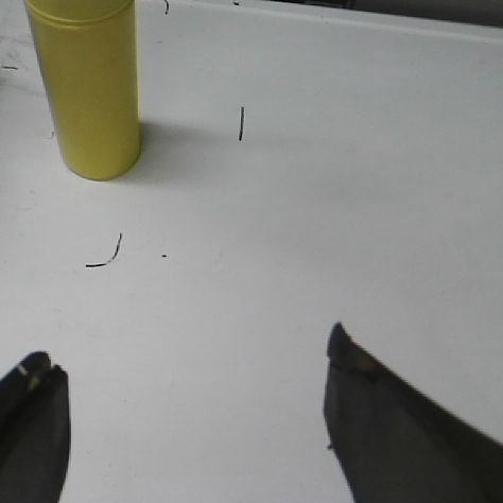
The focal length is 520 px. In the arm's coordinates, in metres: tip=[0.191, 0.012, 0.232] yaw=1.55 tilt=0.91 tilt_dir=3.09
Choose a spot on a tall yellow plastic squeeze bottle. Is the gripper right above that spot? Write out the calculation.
Tall yellow plastic squeeze bottle: at (84, 37)
Where the gripper would land: (183, 499)
Offset right in the image ~ -0.055 m
Offset up in the image ~ 0.222 m
Image right, in the arm's axes = (cos(yaw), sin(yaw)) = (cos(1.55), sin(1.55)) = (0.021, 1.000)
Image up, in the arm's axes = (-sin(yaw), cos(yaw)) = (-1.000, 0.021)
Move = offset right * image right + offset up * image up = -0.055 * (0.021, 1.000) + 0.222 * (-1.000, 0.021) = (-0.223, -0.050) m
New position = tip + move = (0.191, 0.012) + (-0.223, -0.050) = (-0.032, -0.038) m
Distance to move = sqrt((-0.223)**2 + (-0.050)**2) = 0.229 m
Lined up (within 0.02 m)? 0.229 >= 0.02, so no
